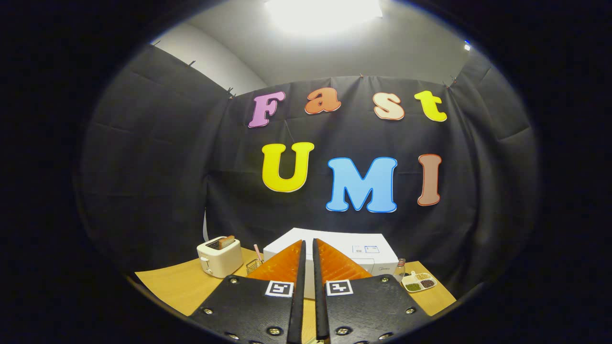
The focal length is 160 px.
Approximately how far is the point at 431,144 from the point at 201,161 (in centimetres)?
142.7

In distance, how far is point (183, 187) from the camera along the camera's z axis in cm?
76.0

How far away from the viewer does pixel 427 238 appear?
1.950ft

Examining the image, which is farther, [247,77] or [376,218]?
[247,77]

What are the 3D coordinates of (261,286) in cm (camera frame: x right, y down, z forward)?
(-2.6, 6.7, 6.1)

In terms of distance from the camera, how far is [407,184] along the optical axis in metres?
0.64

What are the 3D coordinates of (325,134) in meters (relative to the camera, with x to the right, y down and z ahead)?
(0.081, -0.270, 0.808)

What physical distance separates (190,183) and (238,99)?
33.64 inches

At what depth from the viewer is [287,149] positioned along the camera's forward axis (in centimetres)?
85.5

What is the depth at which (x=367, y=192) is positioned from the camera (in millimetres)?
692

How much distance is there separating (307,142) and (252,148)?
1.173ft

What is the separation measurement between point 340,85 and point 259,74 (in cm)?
191.5

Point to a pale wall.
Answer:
[215,62]

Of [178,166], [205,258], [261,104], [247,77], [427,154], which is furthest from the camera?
[247,77]

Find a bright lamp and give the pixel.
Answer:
[322,14]

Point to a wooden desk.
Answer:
[181, 287]

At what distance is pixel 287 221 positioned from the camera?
31.48 inches

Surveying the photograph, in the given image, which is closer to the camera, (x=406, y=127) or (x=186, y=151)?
(x=406, y=127)

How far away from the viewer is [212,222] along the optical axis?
0.92m

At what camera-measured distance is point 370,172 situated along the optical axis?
701 millimetres
